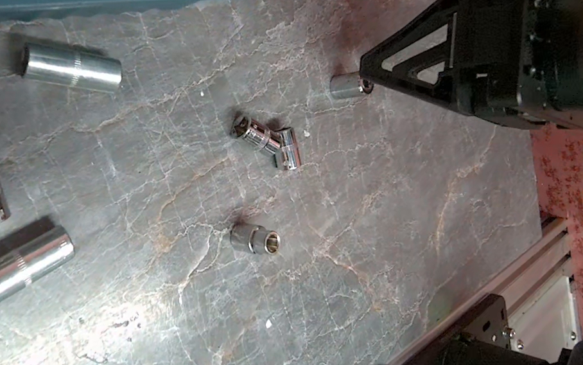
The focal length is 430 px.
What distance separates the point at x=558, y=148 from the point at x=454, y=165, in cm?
25.7
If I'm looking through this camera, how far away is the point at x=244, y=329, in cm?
28.7
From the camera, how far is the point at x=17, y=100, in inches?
6.9
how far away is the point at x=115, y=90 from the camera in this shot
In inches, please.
8.5
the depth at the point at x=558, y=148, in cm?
67.5
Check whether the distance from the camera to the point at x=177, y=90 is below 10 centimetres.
no
